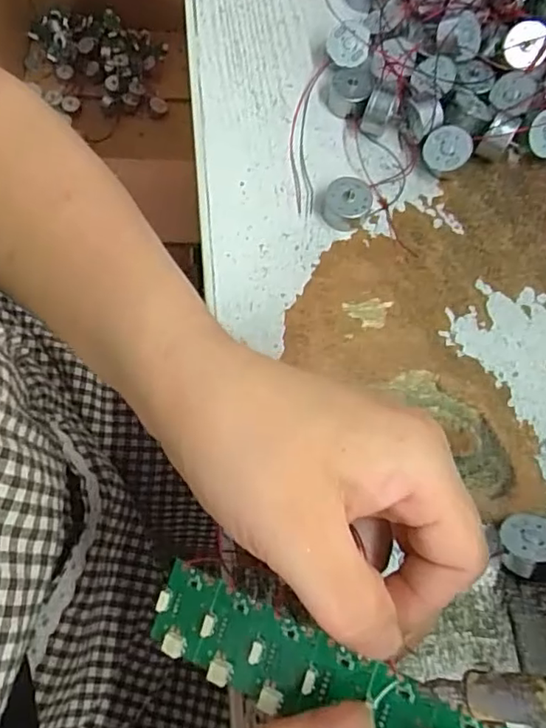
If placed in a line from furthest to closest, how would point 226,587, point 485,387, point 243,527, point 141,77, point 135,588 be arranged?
point 141,77
point 135,588
point 485,387
point 226,587
point 243,527

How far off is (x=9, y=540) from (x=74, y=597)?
0.124 metres

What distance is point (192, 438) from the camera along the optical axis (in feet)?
0.553

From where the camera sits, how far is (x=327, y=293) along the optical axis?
291mm

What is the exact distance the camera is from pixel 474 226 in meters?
0.308

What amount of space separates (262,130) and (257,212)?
0.053m

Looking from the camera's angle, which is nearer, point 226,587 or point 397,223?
point 226,587

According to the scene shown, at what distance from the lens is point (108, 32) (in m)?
0.782

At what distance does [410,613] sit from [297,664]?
0.144 ft

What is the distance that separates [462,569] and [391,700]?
0.048 meters

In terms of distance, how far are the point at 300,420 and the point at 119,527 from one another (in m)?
0.273

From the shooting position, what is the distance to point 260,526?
0.164 metres

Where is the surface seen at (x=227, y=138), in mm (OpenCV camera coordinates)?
(-25, -124, 317)

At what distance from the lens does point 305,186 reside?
308mm

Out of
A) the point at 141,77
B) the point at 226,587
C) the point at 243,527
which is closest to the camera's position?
the point at 243,527

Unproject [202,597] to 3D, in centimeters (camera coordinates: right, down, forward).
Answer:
(-2.6, 8.5, 21.0)

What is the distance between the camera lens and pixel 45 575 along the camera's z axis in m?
0.249

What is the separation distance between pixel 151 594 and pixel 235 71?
343mm

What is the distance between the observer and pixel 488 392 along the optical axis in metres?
0.281

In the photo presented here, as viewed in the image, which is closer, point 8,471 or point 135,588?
point 8,471

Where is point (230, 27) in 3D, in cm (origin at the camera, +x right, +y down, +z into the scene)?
(-2.5, -19.7, 33.8)

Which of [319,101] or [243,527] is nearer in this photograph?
[243,527]

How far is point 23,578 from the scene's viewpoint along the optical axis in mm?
235
